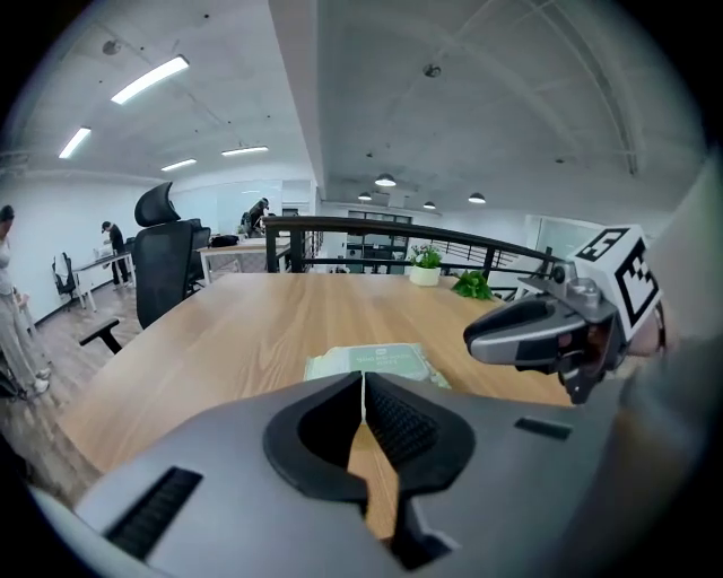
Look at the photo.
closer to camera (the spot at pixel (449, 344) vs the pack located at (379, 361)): The pack located at (379, 361)
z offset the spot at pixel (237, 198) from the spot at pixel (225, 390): 384.5cm
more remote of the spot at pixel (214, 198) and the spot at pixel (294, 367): The spot at pixel (214, 198)
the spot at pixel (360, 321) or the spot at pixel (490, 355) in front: The spot at pixel (490, 355)
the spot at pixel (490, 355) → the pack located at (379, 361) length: 12.1cm
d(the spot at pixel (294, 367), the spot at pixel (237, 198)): 586.5cm
